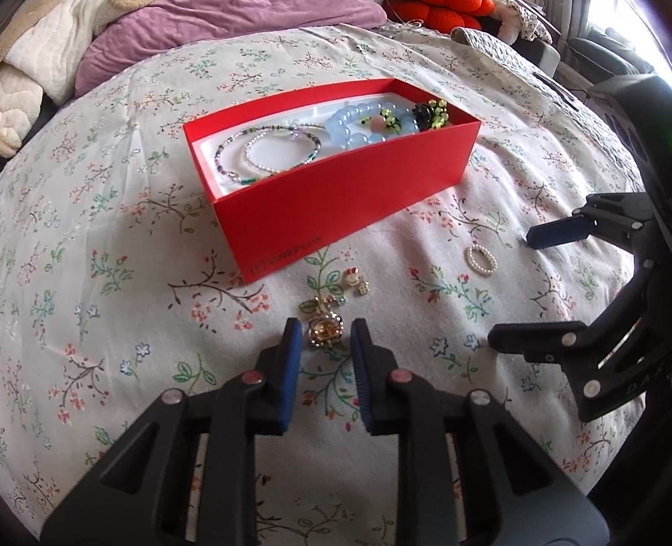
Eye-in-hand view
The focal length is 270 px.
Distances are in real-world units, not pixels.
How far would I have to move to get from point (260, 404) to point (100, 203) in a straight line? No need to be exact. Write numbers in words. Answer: twenty-three centimetres
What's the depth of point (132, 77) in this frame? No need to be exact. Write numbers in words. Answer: twenty-four centimetres
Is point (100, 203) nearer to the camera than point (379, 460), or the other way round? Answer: point (379, 460)
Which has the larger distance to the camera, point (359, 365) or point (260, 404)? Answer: point (359, 365)
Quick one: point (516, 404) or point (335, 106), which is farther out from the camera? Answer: point (335, 106)
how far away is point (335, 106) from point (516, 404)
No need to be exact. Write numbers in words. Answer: twenty-three centimetres
